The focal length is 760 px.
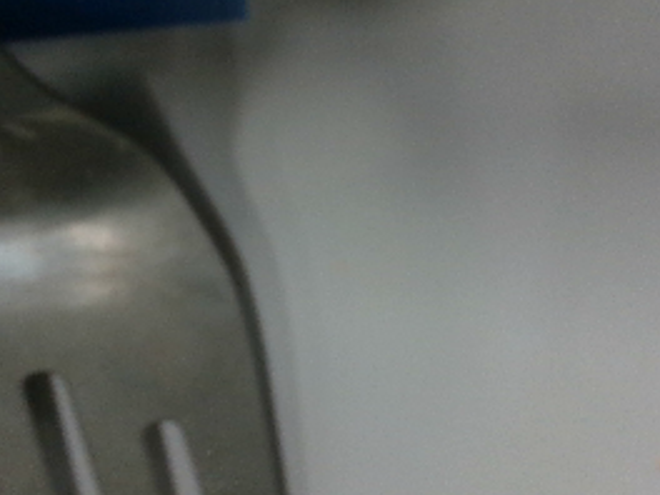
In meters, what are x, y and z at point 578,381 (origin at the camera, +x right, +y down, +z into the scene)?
(0.029, 0.015, 0.089)

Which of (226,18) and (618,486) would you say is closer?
(226,18)

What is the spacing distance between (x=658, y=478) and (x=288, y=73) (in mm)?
66

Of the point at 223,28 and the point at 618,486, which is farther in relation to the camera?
the point at 618,486

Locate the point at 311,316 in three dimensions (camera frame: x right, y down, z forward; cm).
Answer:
(-0.2, 0.7, 8.3)

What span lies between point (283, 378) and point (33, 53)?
42 millimetres

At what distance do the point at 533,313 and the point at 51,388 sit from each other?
53 mm

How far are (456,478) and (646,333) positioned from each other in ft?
0.091

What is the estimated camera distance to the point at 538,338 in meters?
0.087

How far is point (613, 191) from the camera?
0.271ft

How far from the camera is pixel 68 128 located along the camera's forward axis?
7.2cm

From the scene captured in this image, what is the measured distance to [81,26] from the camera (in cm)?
7.0

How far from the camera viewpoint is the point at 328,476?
9.0cm

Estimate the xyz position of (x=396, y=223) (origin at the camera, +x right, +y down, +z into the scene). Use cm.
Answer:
(0.7, -0.3, 8.1)

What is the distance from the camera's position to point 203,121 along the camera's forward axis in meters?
0.075

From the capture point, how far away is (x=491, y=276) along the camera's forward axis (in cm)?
8.4

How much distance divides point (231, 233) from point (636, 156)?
0.043 meters

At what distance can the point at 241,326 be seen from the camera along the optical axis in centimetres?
8.0

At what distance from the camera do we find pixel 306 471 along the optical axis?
8.9 centimetres
